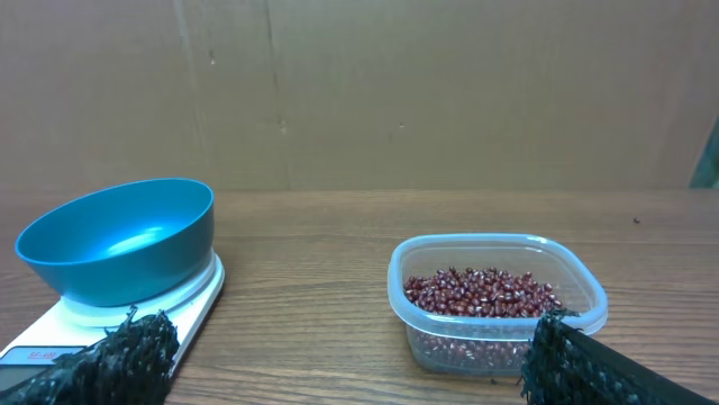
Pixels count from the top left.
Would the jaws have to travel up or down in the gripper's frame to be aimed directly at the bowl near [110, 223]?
Down
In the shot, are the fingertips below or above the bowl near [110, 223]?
Below
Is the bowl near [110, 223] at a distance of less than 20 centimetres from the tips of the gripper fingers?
No
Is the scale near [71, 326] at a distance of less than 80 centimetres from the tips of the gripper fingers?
Yes
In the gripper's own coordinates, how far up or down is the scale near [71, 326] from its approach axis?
Down: 16.9 centimetres
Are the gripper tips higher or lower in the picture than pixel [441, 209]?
Lower
